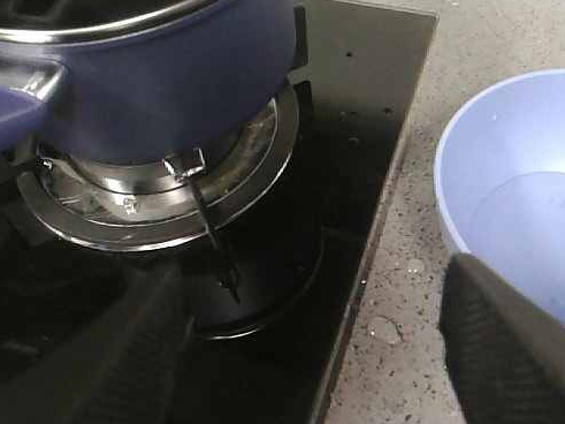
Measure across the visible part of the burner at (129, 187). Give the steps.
Real span ≈ 15.1 cm
Endpoints: (32, 210), (291, 150)
Span in the image = √((291 − 32)² + (210 − 150)²) = 266 px
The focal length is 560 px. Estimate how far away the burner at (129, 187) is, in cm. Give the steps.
Distance = focal length × real span / span in the image = 560 × 15.1 / 266 = 31.8 cm
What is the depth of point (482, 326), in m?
0.093
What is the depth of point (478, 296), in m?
0.094
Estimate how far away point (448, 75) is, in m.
0.396
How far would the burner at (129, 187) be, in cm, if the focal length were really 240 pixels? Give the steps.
Distance = focal length × real span / span in the image = 240 × 15.1 / 266 = 13.6 cm
